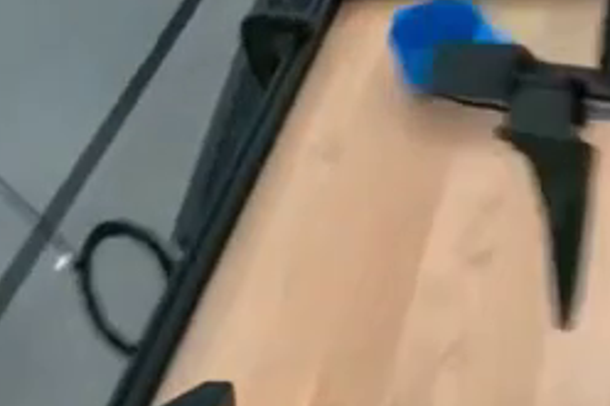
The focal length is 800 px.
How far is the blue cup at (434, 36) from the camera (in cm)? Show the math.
Actual size: about 7.8 cm
Endpoints: (398, 59), (478, 10)
Apparent size = sqrt((478 - 398)^2 + (59 - 10)^2) = 94 px
Depth = focal length * actual size / apparent size = 800 * 7.8 / 94 = 66.4 cm
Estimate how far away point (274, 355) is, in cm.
54.9
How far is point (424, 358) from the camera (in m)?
0.52
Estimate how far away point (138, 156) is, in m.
2.21
